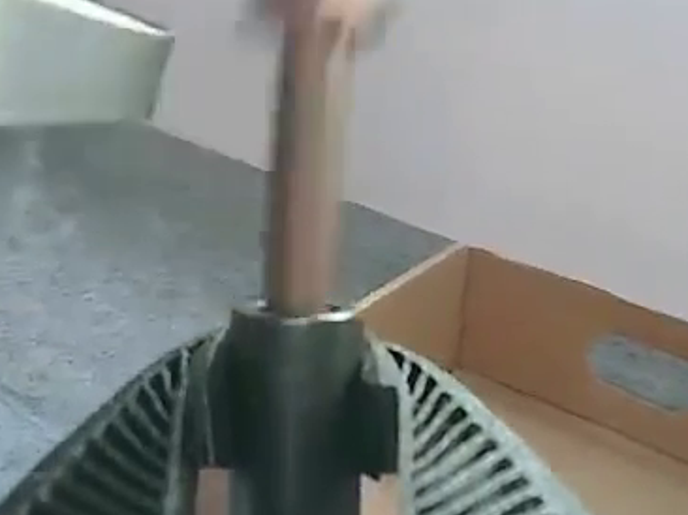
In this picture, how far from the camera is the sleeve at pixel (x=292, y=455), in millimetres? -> 115 millimetres
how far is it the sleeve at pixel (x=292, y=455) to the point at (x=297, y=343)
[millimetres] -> 15 millimetres
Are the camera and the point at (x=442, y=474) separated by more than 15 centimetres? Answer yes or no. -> no
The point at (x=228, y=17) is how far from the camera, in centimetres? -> 61.5 centimetres
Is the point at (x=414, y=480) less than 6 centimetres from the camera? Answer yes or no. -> no
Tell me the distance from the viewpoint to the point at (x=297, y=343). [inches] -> 4.4 inches
